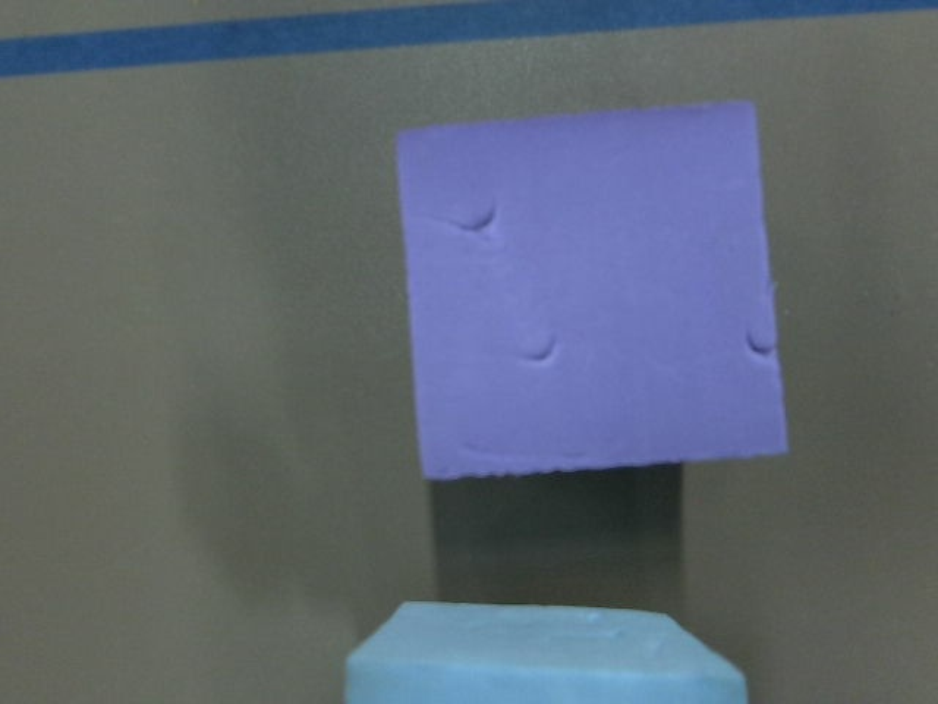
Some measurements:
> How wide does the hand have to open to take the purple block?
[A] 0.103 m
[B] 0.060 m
[B]
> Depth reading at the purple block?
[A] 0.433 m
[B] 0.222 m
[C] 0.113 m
[C]
